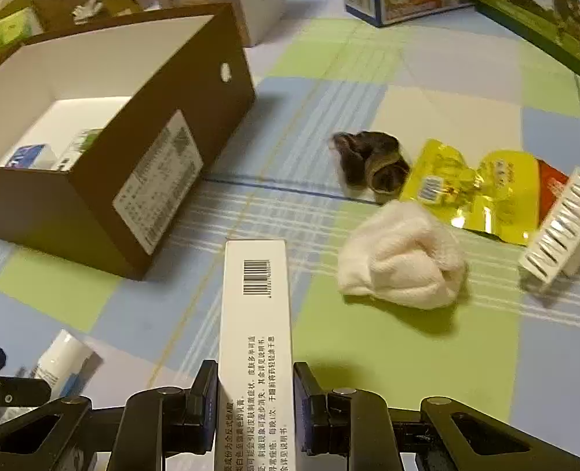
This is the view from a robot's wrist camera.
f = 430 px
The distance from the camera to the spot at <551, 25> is 42.6 cm.
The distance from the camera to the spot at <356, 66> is 47.6 cm.
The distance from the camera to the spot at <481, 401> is 22.5 cm.
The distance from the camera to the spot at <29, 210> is 29.4 cm.
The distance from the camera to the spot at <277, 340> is 13.4 cm.
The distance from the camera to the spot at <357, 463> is 6.6 cm.
